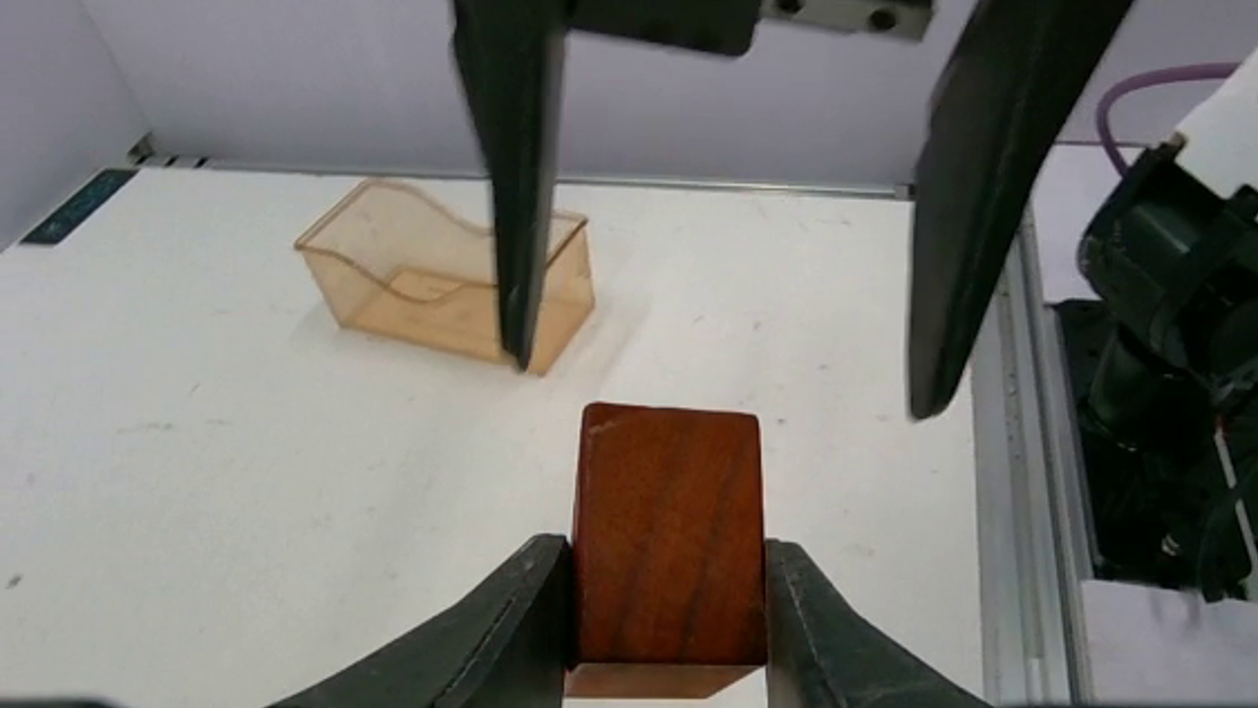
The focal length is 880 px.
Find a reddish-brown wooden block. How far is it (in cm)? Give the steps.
Location: (668, 534)
Endpoints: (574, 551), (764, 551)
Size in pixels = 764 - 574 = 190 px
Physical size ≈ 3.0 cm
Distance from the camera = focal length * physical size / size in pixels = 880 * 3.0 / 190 = 13.9 cm
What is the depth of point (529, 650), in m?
0.107
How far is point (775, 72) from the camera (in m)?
0.645
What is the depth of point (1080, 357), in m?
0.510
